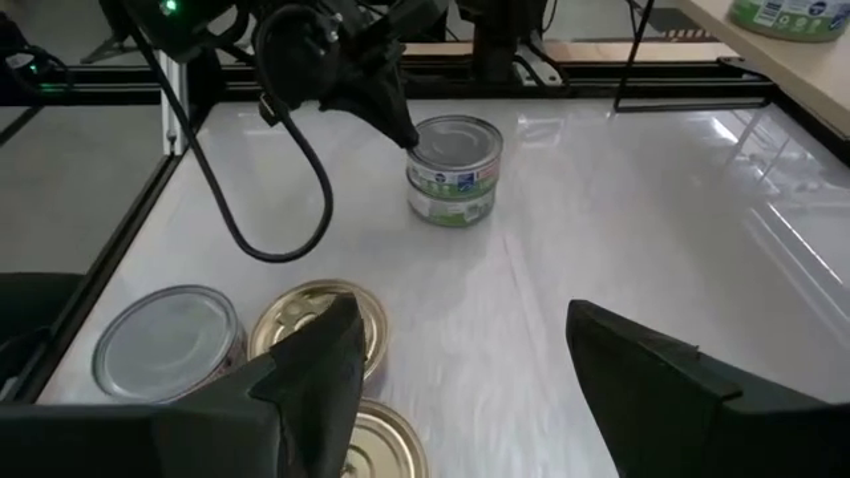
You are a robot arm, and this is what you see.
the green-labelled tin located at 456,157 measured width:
7.8 centimetres
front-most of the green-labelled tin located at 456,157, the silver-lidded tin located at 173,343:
the silver-lidded tin
